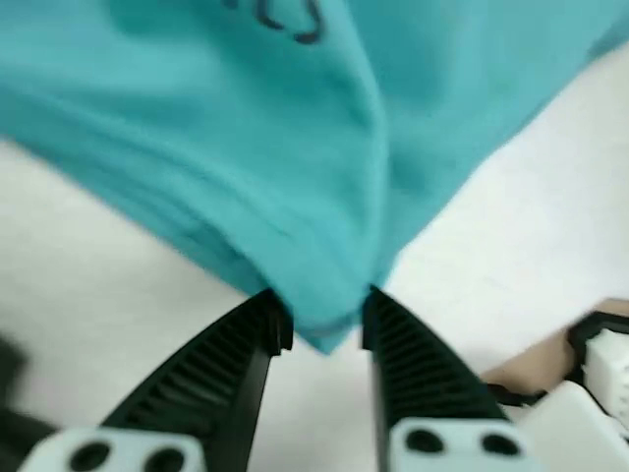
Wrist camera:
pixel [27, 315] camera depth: 15.5 cm
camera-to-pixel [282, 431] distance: 19.7 cm
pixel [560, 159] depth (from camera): 14.8 cm
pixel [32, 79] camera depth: 11.4 cm
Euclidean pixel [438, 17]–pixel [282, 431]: 17.1 cm
